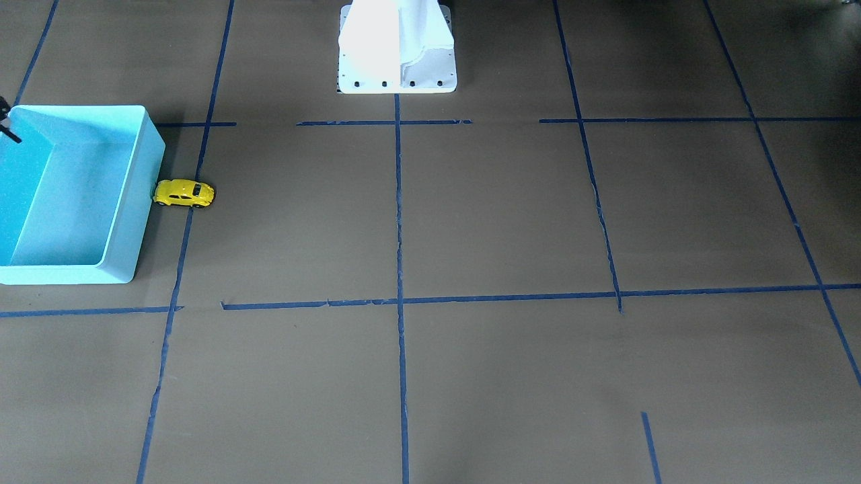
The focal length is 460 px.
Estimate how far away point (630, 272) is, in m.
0.878
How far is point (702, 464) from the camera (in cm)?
74.7
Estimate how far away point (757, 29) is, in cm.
116.6
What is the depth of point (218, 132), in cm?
96.4
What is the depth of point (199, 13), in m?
1.094
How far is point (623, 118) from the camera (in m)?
1.024
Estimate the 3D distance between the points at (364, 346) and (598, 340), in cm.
41.0
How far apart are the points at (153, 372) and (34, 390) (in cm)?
18.6
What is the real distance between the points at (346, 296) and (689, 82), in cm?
91.7
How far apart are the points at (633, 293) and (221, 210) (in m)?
0.791
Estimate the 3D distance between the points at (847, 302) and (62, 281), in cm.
142.3
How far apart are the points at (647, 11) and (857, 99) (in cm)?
52.0
